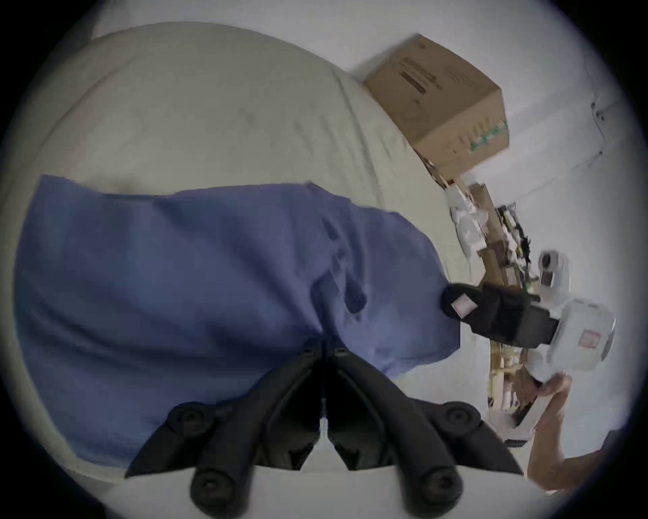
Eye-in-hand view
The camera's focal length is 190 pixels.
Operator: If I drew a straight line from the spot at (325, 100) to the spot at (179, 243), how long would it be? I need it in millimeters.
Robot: Roughly 397 millimeters.
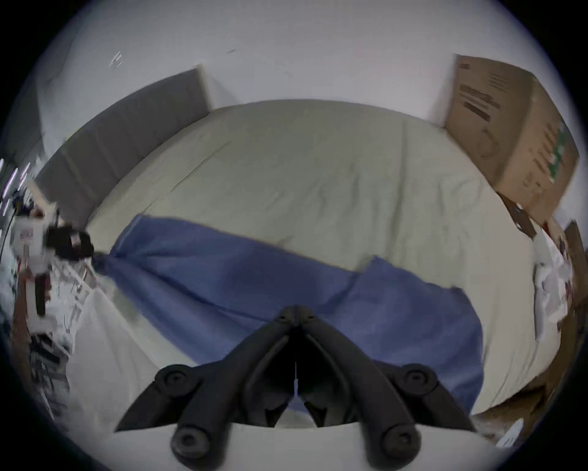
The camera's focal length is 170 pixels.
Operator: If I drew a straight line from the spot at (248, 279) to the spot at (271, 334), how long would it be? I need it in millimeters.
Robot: Roughly 144 millimeters.
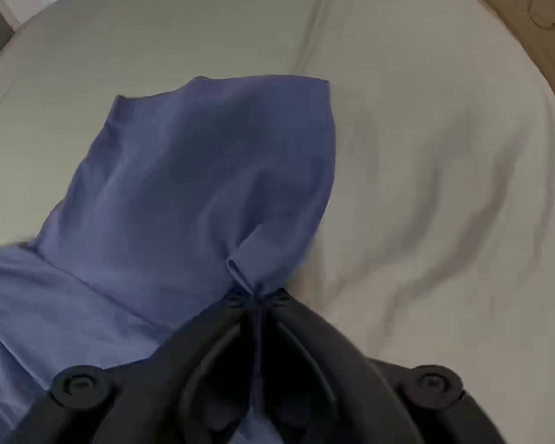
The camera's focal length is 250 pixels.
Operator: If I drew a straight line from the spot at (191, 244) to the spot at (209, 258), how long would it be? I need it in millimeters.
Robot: Roughly 14 millimeters.
